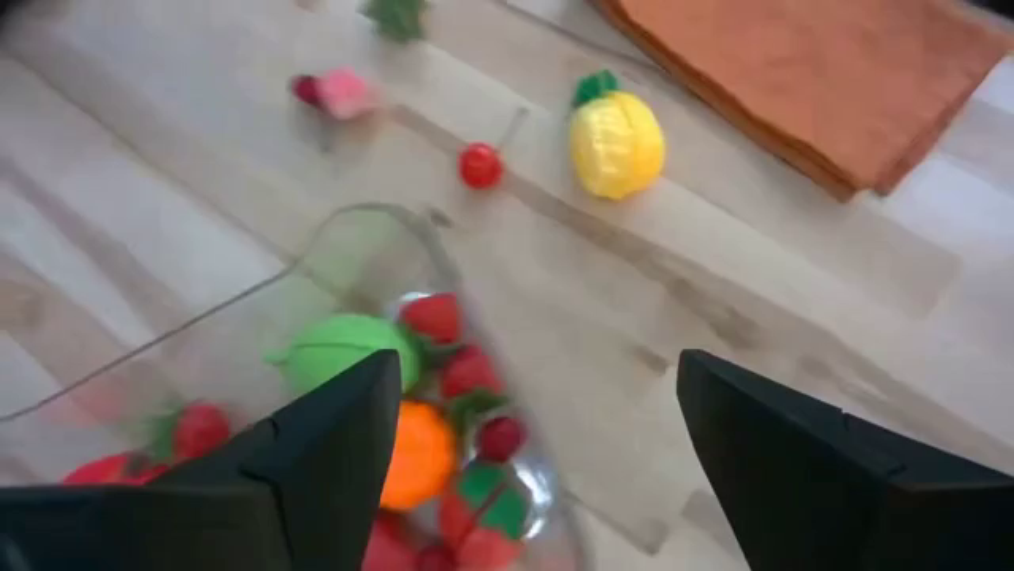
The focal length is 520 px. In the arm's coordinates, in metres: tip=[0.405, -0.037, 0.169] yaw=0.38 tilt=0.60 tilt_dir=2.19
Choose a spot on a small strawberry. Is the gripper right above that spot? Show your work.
Small strawberry: at (501, 435)
Where the gripper would land: (579, 390)
Offset right in the picture ≈ -0.038 m
Offset up in the picture ≈ -0.022 m
Picture right, in the arm's axes = (cos(yaw), sin(yaw)) = (cos(0.38), sin(0.38)) = (0.929, 0.371)
Picture up, in the arm's axes = (-sin(yaw), cos(yaw)) = (-0.371, 0.929)
Move = offset right × picture right + offset up × picture up = -0.038 × (0.929, 0.371) + (-0.022) × (-0.371, 0.929) = (-0.027, -0.035) m
New position = tip + move = (0.405, -0.037) + (-0.027, -0.035) = (0.378, -0.072) m
Distance to move = √((-0.027)² + (-0.035)²) = 0.044 m
Lined up (within 0.02 m)? 0.044 ≥ 0.02, so no
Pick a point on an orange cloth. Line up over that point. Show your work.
Orange cloth: at (843, 78)
Where the gripper would land: (579, 390)
Offset right in the picture ≈ 0.151 m
Offset up in the picture ≈ 0.170 m
Picture right, in the arm's axes = (cos(yaw), sin(yaw)) = (cos(0.38), sin(0.38)) = (0.929, 0.371)
Picture up, in the arm's axes = (-sin(yaw), cos(yaw)) = (-0.371, 0.929)
Move = offset right × picture right + offset up × picture up = 0.151 × (0.929, 0.371) + 0.170 × (-0.371, 0.929) = (0.077, 0.214) m
New position = tip + move = (0.405, -0.037) + (0.077, 0.214) = (0.482, 0.177) m
Distance to move = √(0.077² + 0.214²) = 0.227 m
Lined up before moving (within 0.02 m)? 0.227 ≥ 0.02, so no
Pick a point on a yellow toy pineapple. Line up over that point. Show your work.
Yellow toy pineapple: at (618, 143)
Where the gripper would land: (579, 390)
Offset right in the picture ≈ 0.024 m
Offset up in the picture ≈ 0.121 m
Picture right, in the arm's axes = (cos(yaw), sin(yaw)) = (cos(0.38), sin(0.38)) = (0.929, 0.371)
Picture up, in the arm's axes = (-sin(yaw), cos(yaw)) = (-0.371, 0.929)
Move = offset right × picture right + offset up × picture up = 0.024 × (0.929, 0.371) + 0.121 × (-0.371, 0.929) = (-0.023, 0.121) m
New position = tip + move = (0.405, -0.037) + (-0.023, 0.121) = (0.382, 0.084) m
Distance to move = √((-0.023)² + 0.121²) = 0.123 m
Lined up before moving (within 0.02 m)? 0.123 ≥ 0.02, so no
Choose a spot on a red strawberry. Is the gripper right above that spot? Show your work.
Red strawberry: at (431, 314)
Where the gripper would land: (579, 390)
Offset right in the picture ≈ -0.074 m
Offset up in the picture ≈ 0.038 m
Picture right, in the arm's axes = (cos(yaw), sin(yaw)) = (cos(0.38), sin(0.38)) = (0.929, 0.371)
Picture up, in the arm's axes = (-sin(yaw), cos(yaw)) = (-0.371, 0.929)
Move = offset right × picture right + offset up × picture up = -0.074 × (0.929, 0.371) + 0.038 × (-0.371, 0.929) = (-0.083, 0.008) m
New position = tip + move = (0.405, -0.037) + (-0.083, 0.008) = (0.322, -0.029) m
Distance to move = √((-0.083)² + 0.008²) = 0.083 m
Lined up (within 0.02 m)? 0.083 ≥ 0.02, so no
